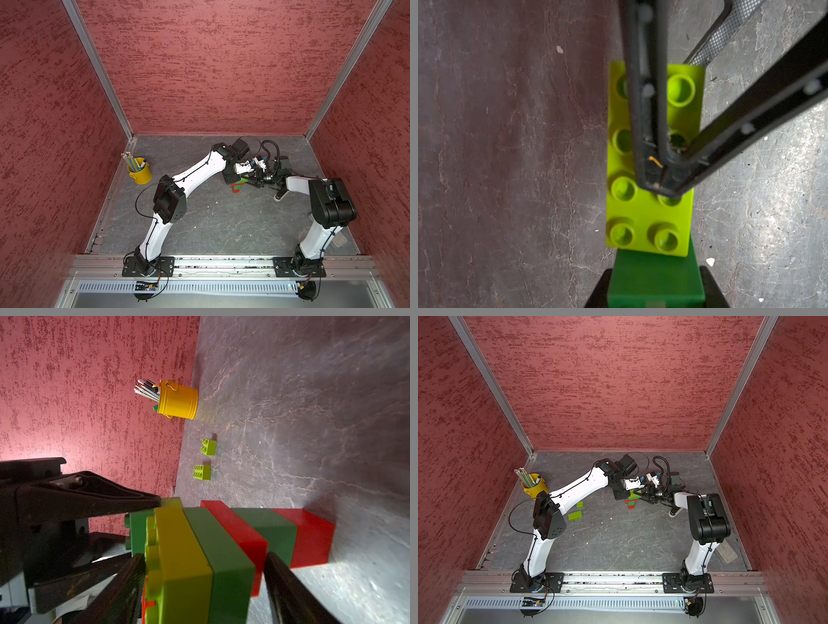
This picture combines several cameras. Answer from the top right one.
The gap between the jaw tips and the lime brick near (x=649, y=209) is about 3.4 centimeters.
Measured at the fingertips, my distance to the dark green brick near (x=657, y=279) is 2.1 centimeters.
